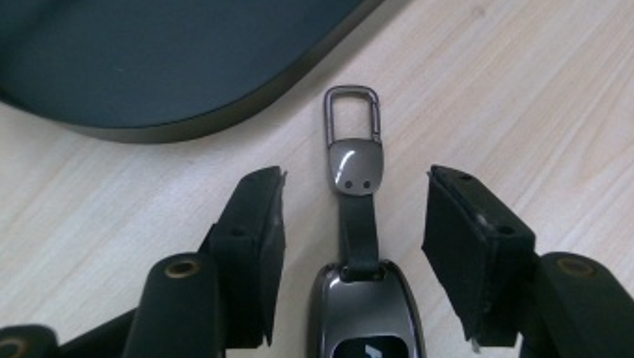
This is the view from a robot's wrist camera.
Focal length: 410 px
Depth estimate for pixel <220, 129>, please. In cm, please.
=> 14.9 cm
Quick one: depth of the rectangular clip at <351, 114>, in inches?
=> 6.2 in
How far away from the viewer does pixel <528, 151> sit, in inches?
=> 6.6 in
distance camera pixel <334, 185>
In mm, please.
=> 147 mm
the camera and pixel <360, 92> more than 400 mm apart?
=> nope
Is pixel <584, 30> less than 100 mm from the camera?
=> nope
